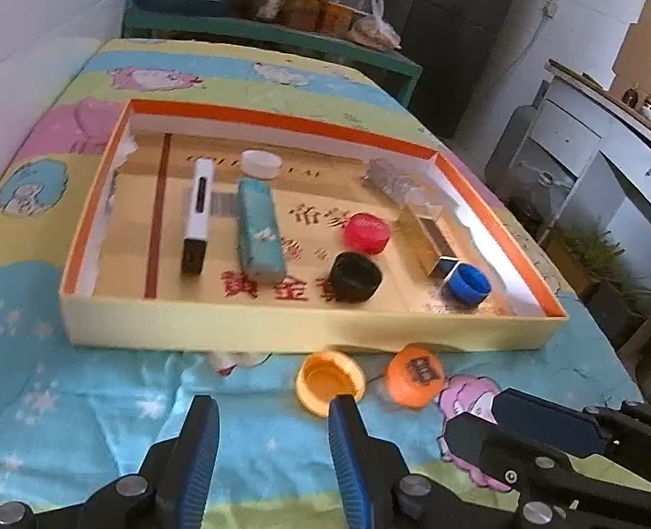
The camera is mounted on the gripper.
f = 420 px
- the cartoon bedspread seen at 66,422 camera distance: 13.1cm
- the surface at 62,443 z distance from camera: 12.4cm
- the open orange cap seen at 330,375 distance from lens: 18.9cm
- distance from camera to the surface at 466,82: 212.3cm
